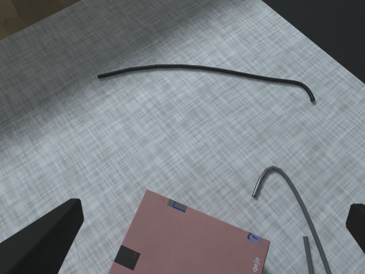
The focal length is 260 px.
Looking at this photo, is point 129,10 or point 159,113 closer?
point 159,113

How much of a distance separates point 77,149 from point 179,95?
0.405 ft

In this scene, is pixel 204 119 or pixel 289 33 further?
pixel 289 33

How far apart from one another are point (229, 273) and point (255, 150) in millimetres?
133

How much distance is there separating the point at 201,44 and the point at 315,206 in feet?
0.728

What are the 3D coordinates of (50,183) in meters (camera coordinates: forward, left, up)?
(0.249, 0.129, -0.045)

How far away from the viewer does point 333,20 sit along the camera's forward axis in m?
1.209

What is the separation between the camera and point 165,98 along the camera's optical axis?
0.287 metres

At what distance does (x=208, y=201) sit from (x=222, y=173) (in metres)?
0.032

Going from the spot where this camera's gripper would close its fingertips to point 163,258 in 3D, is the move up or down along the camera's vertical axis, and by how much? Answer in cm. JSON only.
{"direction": "down", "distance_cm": 5.0}

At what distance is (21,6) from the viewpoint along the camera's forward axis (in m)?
0.361

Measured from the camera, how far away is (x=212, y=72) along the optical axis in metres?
0.302

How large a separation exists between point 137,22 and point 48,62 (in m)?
0.120

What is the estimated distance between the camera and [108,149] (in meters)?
0.263

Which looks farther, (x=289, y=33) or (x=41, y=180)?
(x=289, y=33)

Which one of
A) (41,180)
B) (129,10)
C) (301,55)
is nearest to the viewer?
(41,180)

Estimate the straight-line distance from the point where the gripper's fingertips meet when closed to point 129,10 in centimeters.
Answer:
31.9

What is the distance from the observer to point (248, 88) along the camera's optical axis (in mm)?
294

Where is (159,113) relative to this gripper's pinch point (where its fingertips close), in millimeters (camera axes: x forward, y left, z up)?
(182, 37, 55)

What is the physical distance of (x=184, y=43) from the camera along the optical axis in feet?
1.041

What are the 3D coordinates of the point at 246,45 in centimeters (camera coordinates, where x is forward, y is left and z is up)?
(31.8, -7.9, 11.4)

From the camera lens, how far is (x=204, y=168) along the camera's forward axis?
0.258m

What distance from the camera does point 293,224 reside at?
9.40 inches

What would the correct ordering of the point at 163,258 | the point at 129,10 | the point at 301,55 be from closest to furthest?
the point at 163,258 → the point at 301,55 → the point at 129,10

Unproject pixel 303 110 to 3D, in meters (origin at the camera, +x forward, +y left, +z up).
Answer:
(0.285, -0.135, 0.030)

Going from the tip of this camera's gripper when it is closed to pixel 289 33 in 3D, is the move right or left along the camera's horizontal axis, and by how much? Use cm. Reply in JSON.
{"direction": "right", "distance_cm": 12.5}

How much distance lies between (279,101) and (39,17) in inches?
14.58
